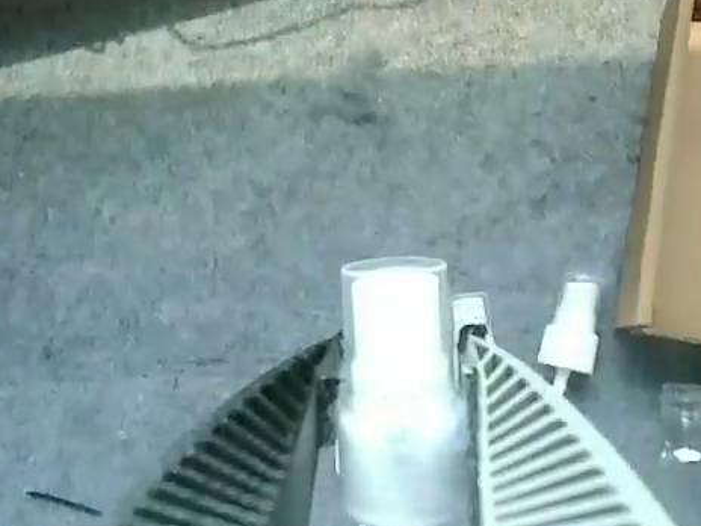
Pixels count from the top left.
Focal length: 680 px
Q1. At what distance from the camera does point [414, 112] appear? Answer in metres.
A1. 0.316 m.

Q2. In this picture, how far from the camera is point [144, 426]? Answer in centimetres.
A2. 32.9 cm.

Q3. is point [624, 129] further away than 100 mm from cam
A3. Yes.

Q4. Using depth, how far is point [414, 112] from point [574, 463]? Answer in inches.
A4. 9.5 in.

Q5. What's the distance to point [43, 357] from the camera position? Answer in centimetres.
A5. 34.3 cm.

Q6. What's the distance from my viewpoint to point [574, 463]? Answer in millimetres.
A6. 96 mm.

